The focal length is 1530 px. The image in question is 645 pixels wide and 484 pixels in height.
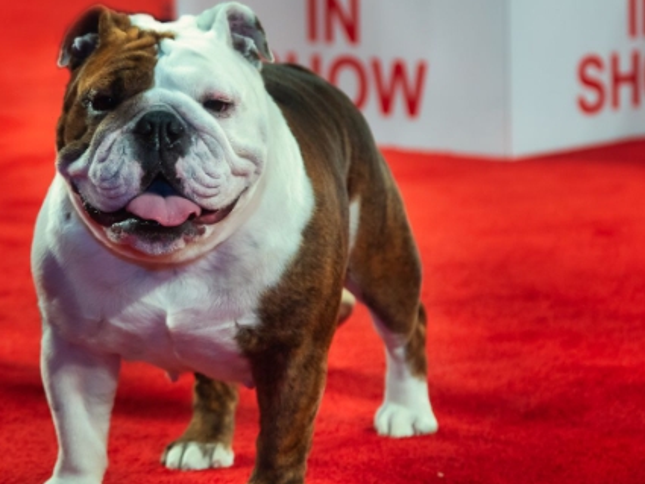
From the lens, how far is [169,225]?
7.00ft

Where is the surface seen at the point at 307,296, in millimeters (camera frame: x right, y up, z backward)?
(-23, -82, -2304)

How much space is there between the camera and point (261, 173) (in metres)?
2.22

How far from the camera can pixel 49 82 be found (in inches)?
285

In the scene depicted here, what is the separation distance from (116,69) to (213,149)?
19cm

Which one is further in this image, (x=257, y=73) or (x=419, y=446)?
(x=419, y=446)

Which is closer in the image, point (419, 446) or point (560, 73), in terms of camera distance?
point (419, 446)

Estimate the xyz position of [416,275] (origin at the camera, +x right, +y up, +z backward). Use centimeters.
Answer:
(17, -6, -283)

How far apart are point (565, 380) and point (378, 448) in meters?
0.56

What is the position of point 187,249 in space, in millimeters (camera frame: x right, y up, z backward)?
(-193, -11, -2188)

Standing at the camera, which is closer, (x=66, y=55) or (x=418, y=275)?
(x=66, y=55)

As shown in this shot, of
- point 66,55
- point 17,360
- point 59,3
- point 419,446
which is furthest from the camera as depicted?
point 59,3

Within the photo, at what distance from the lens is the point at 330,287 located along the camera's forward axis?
235 cm

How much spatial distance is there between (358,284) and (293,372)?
45 centimetres

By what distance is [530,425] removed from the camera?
293cm

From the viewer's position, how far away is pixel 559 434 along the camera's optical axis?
287 centimetres

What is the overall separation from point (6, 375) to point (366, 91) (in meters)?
2.98

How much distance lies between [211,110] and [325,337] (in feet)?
1.39

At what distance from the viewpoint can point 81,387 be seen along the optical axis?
7.86 feet

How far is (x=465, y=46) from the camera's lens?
228 inches

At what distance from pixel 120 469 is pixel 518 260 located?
1778 millimetres

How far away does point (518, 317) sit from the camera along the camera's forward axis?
368 cm

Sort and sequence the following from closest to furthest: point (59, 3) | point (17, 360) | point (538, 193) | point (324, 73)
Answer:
point (17, 360)
point (538, 193)
point (324, 73)
point (59, 3)
